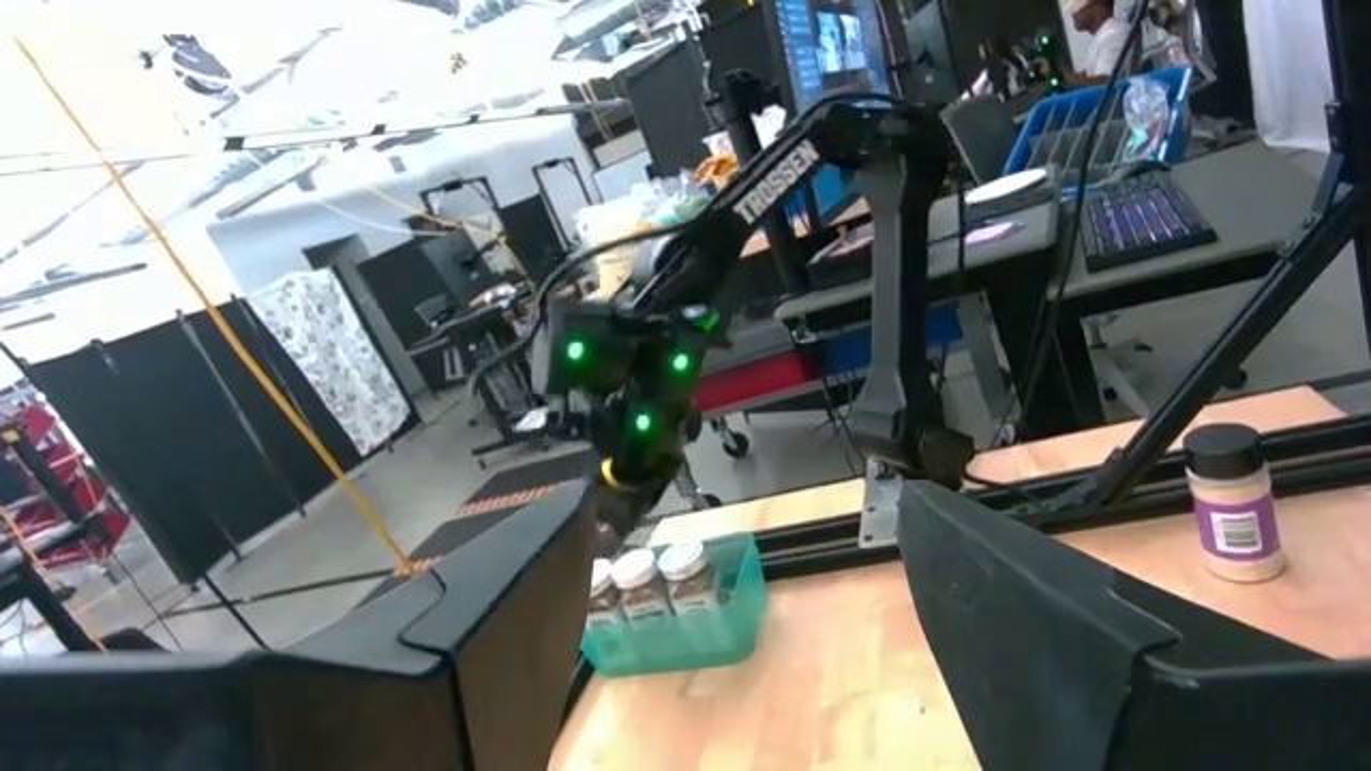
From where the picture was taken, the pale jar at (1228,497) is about 48.7 cm away.
